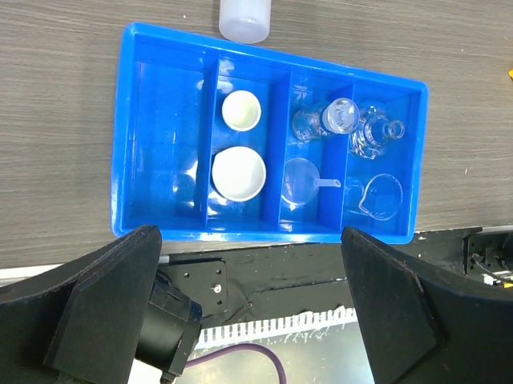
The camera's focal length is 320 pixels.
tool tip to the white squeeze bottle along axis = 27.9 centimeters
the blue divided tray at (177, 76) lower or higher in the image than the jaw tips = higher
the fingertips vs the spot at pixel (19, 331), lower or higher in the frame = higher
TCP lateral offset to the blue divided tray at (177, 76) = left 8.9 centimeters
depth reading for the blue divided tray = 37.0 centimeters
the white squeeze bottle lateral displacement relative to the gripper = left 0.8 centimeters
